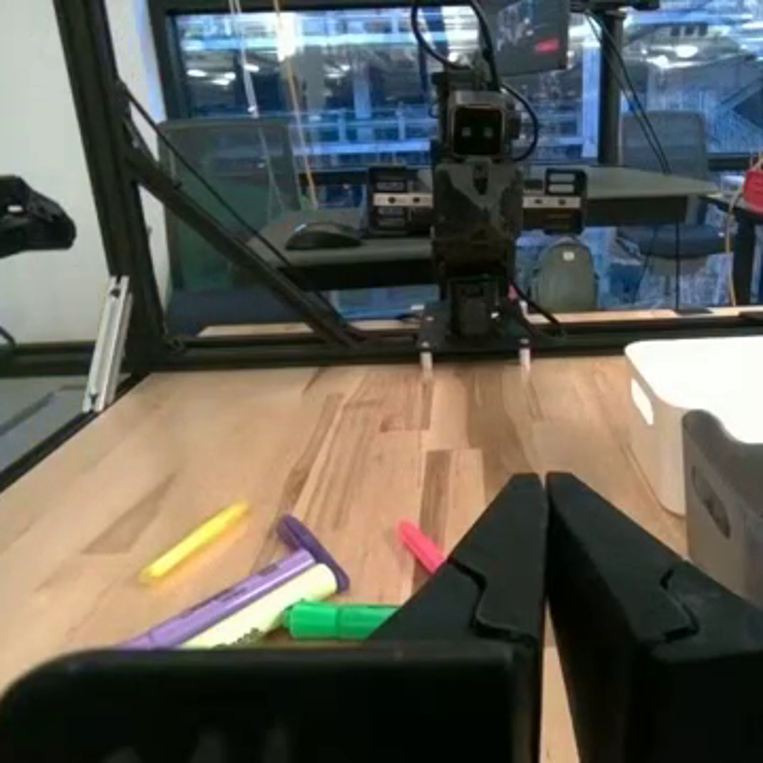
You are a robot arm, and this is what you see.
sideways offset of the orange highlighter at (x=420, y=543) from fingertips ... 4.9 cm to the left.
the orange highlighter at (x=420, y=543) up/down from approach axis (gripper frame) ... 18.8 cm down.
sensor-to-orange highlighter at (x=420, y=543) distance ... 42.7 cm.
